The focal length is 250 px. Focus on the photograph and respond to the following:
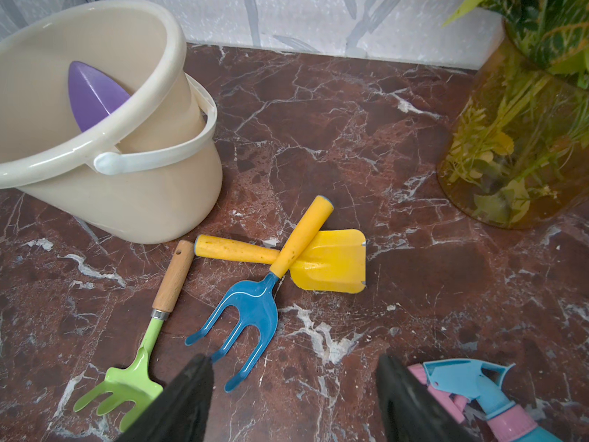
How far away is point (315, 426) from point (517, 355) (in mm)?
204

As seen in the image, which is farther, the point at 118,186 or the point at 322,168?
the point at 322,168

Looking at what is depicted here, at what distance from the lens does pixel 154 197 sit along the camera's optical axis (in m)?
0.245

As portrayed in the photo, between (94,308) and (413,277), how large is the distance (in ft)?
1.279

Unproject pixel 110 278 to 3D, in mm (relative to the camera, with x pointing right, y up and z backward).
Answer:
(-241, -71, -324)

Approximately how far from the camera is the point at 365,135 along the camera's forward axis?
38.0 centimetres

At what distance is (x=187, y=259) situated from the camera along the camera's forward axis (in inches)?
11.94

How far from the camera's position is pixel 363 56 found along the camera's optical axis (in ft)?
1.611

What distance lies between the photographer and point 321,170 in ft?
1.183

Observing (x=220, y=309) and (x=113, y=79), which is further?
(x=113, y=79)

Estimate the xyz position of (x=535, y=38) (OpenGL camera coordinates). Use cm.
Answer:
(17.1, 12.1, -17.9)

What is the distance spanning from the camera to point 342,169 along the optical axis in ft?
1.175

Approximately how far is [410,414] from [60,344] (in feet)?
1.296

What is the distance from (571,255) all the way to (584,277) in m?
0.023

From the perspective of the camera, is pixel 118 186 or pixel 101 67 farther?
pixel 101 67

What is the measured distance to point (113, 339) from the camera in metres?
0.289

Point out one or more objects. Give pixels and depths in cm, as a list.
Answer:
- blue fork (246, 310): 27.6 cm
- green rake (127, 382): 26.5 cm
- yellow scoop (330, 262): 28.2 cm
- spray bottle (476, 386): 21.6 cm

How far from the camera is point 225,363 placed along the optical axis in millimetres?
266
